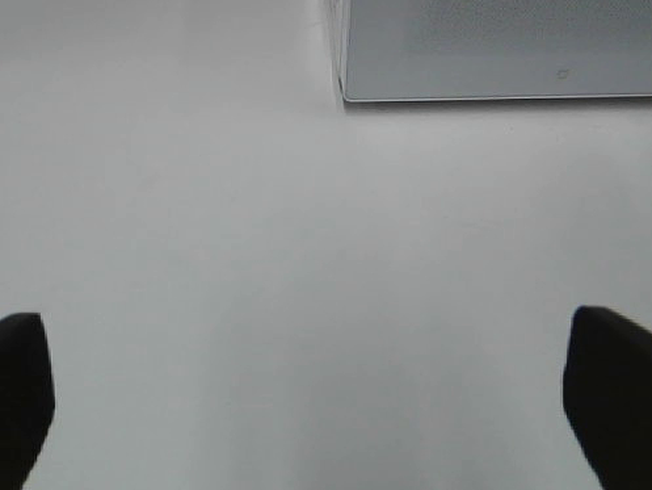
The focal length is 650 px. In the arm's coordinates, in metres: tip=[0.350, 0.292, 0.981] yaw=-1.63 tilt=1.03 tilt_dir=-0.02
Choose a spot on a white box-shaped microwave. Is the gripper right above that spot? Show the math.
White box-shaped microwave: pixel (465, 0)
Going straight down, the gripper lands: below the image
Offset right in the image ≈ 0.102 m
Offset up in the image ≈ 0.332 m
Image right, in the arm's axes = (cos(yaw), sin(yaw)) = (cos(-1.63), sin(-1.63)) = (-0.059, -0.998)
Image up, in the arm's axes = (-sin(yaw), cos(yaw)) = (0.998, -0.059)
Move = offset right × image right + offset up × image up = 0.102 × (-0.059, -0.998) + 0.332 × (0.998, -0.059) = (0.325, -0.121) m
Target = tip + move = (0.350, 0.292) + (0.325, -0.121) = (0.675, 0.171) m
Distance to move = √(0.325² + (-0.121)²) = 0.347 m
Lined up (within 0.02 m)? 0.347 ≥ 0.02, so no
